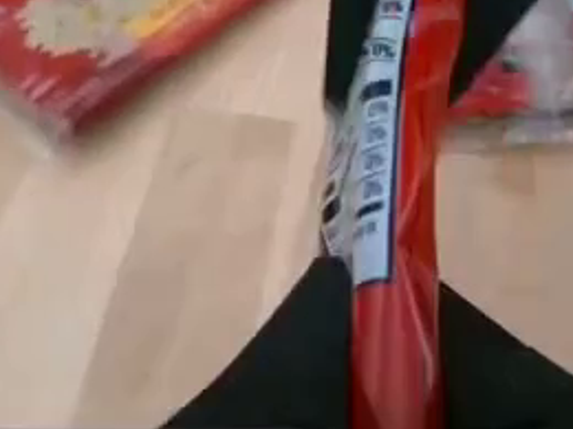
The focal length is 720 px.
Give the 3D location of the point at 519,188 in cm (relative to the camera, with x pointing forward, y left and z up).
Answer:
(26.3, -8.6, 1.0)

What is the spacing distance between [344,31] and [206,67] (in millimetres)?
185

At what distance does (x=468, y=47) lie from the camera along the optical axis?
116 millimetres

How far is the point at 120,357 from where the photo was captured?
8.84 inches

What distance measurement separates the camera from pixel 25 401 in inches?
8.50

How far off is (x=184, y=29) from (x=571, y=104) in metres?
0.15

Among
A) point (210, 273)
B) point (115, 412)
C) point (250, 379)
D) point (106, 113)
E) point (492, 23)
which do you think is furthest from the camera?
point (106, 113)

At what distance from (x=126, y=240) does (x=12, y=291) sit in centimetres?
4.0

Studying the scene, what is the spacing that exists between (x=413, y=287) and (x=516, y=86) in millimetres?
212

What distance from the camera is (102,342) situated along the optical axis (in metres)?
0.23

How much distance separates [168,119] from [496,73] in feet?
0.43

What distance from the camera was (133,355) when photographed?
22.5 centimetres

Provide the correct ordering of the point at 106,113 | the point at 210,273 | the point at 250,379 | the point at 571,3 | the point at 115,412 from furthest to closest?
the point at 571,3 > the point at 106,113 > the point at 210,273 > the point at 115,412 > the point at 250,379

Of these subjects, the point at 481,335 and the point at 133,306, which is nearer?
the point at 481,335

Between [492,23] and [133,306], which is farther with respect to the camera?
[133,306]

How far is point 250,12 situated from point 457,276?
149mm

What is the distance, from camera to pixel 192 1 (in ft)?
0.97

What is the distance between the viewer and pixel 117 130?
10.79 inches

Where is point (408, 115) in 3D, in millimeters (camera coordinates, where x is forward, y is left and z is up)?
(94, -16, 13)

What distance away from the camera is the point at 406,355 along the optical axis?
3.02 inches

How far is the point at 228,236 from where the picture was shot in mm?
249

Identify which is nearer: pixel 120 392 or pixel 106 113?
pixel 120 392

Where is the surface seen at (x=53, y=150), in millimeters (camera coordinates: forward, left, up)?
(268, 87, 24)
